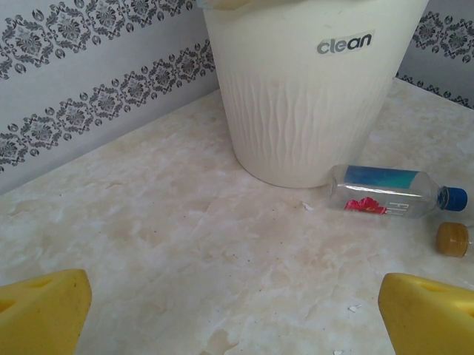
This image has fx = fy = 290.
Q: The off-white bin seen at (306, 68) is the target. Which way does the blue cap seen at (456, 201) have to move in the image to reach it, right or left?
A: Left.
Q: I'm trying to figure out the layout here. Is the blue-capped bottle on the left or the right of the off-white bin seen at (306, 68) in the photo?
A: Right.
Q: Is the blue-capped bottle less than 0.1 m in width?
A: Yes.
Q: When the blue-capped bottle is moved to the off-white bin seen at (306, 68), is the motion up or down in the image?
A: Up.
